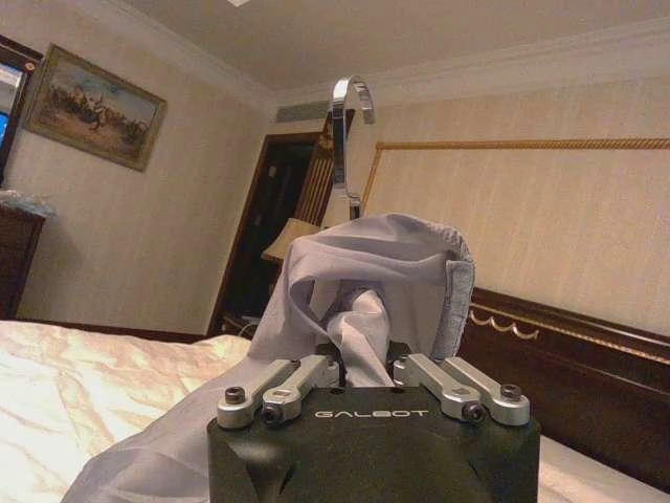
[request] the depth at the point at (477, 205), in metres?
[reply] Approximately 2.24 m.
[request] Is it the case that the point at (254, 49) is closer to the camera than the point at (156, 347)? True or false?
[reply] False.
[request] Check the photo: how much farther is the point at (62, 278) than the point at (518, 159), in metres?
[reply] Approximately 0.96 m.
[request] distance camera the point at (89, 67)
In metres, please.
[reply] Approximately 2.96 m.
